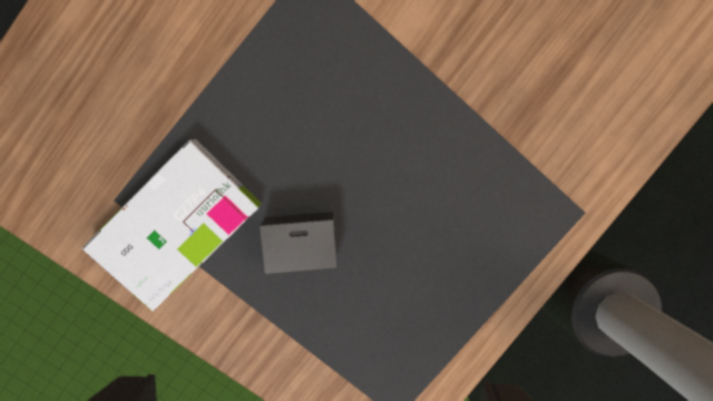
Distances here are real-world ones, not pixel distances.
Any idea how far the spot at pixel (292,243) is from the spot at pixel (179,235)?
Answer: 10.0 centimeters
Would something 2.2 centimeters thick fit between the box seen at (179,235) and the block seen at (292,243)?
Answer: No
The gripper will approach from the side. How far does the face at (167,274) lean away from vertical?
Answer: 90 deg
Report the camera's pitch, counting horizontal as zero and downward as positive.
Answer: 80 deg
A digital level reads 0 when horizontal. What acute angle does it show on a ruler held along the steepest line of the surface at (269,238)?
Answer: 0 deg
